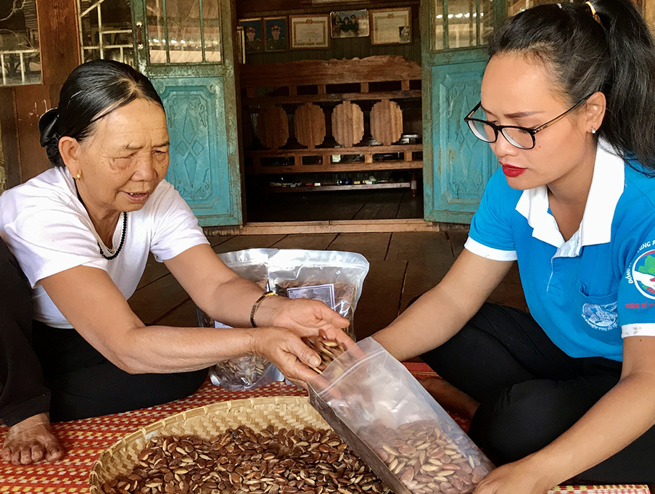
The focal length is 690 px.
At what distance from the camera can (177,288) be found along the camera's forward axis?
10.2 feet

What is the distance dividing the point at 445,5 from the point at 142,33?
2.00m

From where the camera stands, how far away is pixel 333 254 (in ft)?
6.23

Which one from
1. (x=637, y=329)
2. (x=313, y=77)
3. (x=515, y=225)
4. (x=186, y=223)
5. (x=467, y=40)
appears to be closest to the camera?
(x=637, y=329)

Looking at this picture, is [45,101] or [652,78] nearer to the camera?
[652,78]

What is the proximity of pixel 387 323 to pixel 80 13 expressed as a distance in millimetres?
5568

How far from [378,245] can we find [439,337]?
2714mm

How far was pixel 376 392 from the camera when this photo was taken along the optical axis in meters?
1.10

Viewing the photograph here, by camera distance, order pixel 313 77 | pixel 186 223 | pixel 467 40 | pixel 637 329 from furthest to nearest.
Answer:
pixel 313 77 > pixel 467 40 > pixel 186 223 > pixel 637 329

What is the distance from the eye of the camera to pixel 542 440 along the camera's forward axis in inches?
45.7

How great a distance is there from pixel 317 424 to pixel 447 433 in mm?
414

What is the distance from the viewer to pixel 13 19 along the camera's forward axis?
6536 millimetres

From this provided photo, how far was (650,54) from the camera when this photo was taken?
1089 mm

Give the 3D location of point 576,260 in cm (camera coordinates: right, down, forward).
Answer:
(45, 2, 124)

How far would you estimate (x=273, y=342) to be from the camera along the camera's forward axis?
121 cm

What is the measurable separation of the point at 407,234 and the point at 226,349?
11.1 ft

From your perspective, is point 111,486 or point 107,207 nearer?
point 111,486

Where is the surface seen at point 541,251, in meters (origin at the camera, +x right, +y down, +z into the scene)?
(0.41, 0.01, 1.32)

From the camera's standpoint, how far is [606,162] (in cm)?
114

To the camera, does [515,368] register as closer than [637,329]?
No

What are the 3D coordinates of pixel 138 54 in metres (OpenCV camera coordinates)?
(-1.28, -1.30, 4.65)

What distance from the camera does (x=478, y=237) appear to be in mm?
1413

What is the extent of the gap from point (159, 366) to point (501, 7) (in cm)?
354
